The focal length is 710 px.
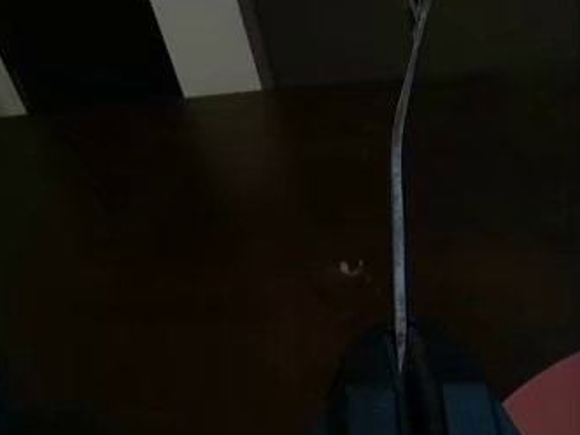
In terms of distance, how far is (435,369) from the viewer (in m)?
0.083

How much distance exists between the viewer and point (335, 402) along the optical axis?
86 millimetres

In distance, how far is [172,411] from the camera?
337mm

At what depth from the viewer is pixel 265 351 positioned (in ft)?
1.165

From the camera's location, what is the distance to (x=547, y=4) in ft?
3.089

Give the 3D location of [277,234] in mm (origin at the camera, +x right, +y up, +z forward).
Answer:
(-8, -11, 454)

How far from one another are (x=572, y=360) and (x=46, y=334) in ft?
0.985

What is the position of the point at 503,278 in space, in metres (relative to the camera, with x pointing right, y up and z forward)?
(0.107, -0.030, 0.353)

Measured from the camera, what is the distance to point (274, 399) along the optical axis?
0.326m

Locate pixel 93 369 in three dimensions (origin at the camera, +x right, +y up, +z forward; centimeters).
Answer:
(-10.5, -8.2, 38.4)

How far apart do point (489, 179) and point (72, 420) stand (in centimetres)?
27.6

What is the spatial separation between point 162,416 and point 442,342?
0.869 ft

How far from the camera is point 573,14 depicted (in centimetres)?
94.0

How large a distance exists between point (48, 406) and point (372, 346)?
1.024ft

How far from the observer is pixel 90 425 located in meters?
0.346

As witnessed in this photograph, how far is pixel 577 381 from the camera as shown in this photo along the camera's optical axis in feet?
0.843
